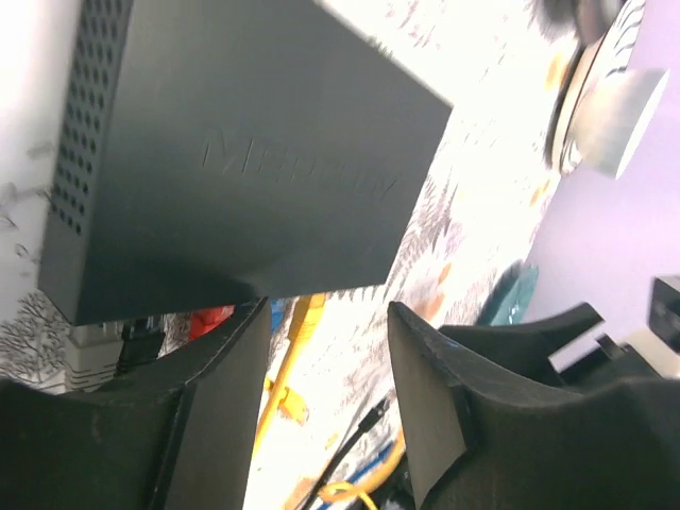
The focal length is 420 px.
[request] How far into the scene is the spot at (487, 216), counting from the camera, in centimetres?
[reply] I'd say 40.2 centimetres.
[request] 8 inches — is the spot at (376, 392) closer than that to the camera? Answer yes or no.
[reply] No.
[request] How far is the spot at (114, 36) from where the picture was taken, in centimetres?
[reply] The spot at (114, 36) sits about 8.6 centimetres away.
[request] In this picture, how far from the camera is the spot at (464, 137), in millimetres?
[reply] Estimated at 290 millimetres.
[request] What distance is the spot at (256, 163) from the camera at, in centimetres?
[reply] About 12.3 centimetres from the camera.
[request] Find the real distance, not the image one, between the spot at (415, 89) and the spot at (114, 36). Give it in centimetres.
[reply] Looks like 12.1 centimetres.
